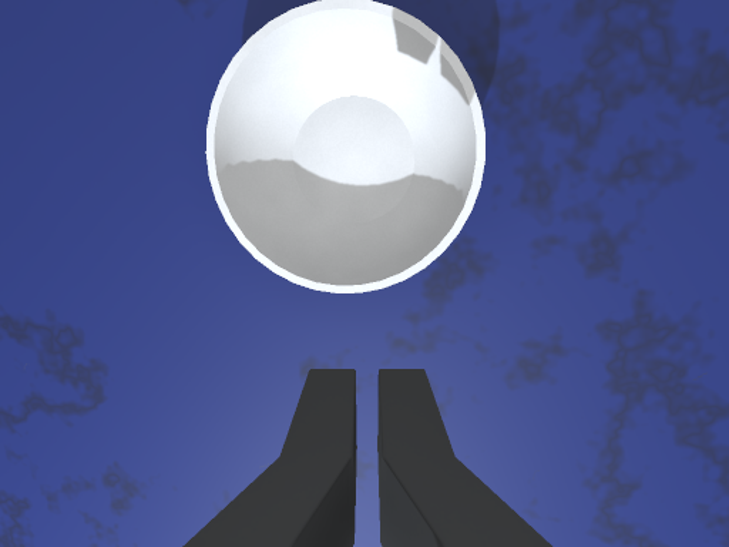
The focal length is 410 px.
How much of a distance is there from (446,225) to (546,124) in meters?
0.06

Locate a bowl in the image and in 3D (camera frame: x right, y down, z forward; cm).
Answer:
[345, 146], at (-0.8, -5.3, 16.8)

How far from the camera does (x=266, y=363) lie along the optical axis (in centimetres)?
19.8

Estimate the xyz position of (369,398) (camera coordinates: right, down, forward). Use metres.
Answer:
(0.002, 0.060, 0.196)

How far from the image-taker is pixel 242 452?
211 mm

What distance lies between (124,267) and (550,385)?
8.15 inches

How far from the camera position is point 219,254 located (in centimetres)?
18.9

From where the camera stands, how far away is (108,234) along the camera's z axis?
0.19 meters

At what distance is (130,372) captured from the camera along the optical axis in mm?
209

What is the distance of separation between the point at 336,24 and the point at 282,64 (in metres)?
0.03

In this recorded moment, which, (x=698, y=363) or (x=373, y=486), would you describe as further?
(x=373, y=486)

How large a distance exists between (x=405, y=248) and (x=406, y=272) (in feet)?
0.05

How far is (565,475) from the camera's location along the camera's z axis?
191mm

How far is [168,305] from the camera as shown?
198 mm

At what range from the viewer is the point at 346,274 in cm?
15.9

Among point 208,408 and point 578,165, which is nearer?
point 578,165

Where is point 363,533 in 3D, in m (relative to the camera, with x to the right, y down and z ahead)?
(0.000, 0.135, 0.212)

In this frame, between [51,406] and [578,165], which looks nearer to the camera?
[578,165]
